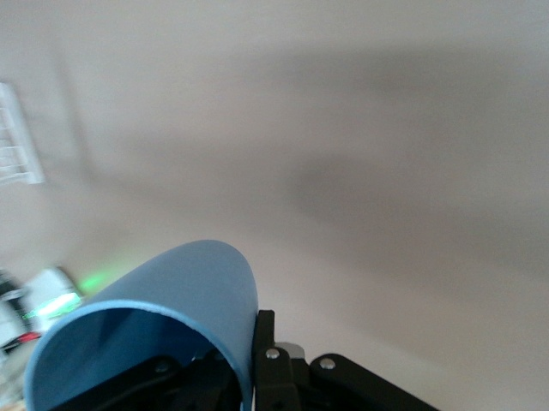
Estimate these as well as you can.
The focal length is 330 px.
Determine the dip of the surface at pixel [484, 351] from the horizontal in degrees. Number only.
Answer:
0
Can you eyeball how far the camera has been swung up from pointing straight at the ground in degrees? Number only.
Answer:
41
